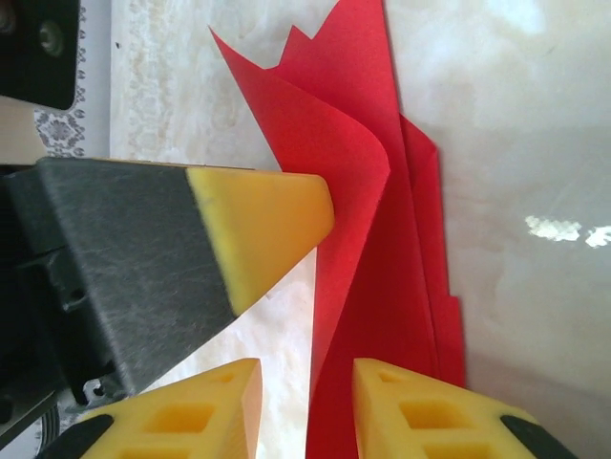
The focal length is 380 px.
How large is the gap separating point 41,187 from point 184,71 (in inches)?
8.86

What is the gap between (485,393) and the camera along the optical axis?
8.7cm

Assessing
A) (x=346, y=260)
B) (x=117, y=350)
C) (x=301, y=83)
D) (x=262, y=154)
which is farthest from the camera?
(x=262, y=154)

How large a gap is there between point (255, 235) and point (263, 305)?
0.095 meters

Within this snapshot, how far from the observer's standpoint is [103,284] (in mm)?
71

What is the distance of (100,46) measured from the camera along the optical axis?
0.540 metres

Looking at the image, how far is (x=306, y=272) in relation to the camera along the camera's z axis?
14.5cm

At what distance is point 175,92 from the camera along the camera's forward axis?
0.285 meters

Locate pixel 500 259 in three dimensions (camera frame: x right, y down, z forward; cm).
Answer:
(4.4, 0.6, 8.4)

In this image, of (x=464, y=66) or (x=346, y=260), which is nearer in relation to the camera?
(x=464, y=66)

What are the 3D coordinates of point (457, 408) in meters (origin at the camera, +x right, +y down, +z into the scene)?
(0.027, 0.031, 0.067)

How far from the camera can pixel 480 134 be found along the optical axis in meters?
0.088

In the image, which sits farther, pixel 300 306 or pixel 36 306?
pixel 300 306

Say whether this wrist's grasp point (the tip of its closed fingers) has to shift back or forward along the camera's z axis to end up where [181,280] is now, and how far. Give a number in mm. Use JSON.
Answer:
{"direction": "back", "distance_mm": 18}

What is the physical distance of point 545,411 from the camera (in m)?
0.077

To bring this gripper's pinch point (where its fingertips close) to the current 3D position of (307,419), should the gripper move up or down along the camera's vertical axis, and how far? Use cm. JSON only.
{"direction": "down", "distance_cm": 3.3}

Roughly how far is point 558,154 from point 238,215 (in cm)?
6.7

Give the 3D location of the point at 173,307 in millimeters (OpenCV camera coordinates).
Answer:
(-27, 15, 75)

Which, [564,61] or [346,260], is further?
[346,260]

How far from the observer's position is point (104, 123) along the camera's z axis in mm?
557

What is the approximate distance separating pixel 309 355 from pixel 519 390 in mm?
78

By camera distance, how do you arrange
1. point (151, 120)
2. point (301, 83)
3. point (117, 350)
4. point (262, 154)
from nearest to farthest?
point (117, 350), point (301, 83), point (262, 154), point (151, 120)

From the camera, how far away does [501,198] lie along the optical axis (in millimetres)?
84

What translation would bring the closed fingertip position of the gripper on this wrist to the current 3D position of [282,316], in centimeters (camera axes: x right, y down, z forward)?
(-1.1, 0.0, 6.6)

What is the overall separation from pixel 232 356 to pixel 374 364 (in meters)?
0.135

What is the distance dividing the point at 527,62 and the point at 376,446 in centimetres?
8.3

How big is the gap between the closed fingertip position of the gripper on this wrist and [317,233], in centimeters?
3.7
